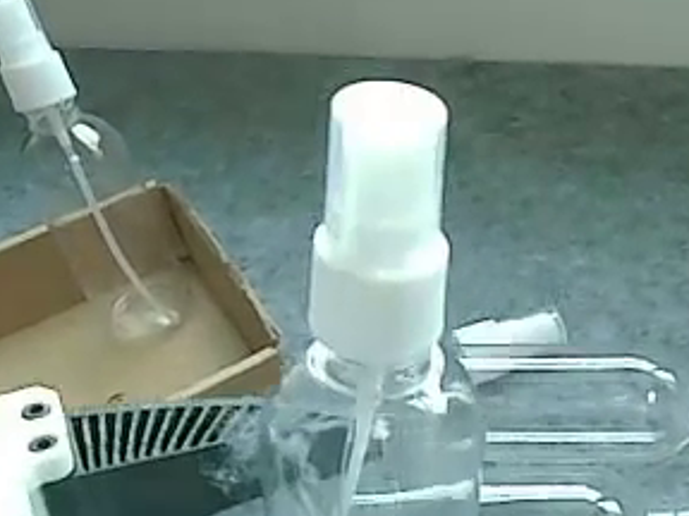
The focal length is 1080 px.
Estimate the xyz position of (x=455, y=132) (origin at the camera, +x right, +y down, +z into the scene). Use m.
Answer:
(0.056, -0.064, 0.553)

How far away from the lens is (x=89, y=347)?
1.578ft

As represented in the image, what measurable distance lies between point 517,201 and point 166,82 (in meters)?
0.27

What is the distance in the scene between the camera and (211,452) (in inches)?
8.51

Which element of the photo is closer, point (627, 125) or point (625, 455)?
point (625, 455)

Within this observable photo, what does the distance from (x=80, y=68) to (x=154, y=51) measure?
4.7 cm

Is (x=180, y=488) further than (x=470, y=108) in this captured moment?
No

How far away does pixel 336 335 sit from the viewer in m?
0.17

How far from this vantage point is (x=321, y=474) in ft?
0.61

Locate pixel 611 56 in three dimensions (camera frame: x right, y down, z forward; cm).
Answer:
(14.0, -10.7, 56.9)

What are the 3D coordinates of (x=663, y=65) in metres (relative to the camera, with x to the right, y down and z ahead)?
(0.165, -0.100, 0.554)

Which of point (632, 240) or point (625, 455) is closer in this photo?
point (625, 455)

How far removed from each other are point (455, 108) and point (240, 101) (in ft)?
0.43

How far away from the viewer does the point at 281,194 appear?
0.55 metres

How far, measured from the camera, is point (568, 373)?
39.7 cm

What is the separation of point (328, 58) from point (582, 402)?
1.077 feet

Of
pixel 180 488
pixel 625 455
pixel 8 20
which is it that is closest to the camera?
pixel 180 488

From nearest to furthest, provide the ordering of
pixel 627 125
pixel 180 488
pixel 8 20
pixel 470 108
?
pixel 180 488 → pixel 8 20 → pixel 627 125 → pixel 470 108

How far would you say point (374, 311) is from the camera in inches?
6.63

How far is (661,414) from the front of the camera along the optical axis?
14.56 inches

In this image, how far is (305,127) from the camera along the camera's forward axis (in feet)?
1.94

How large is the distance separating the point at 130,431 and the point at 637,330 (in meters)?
0.24
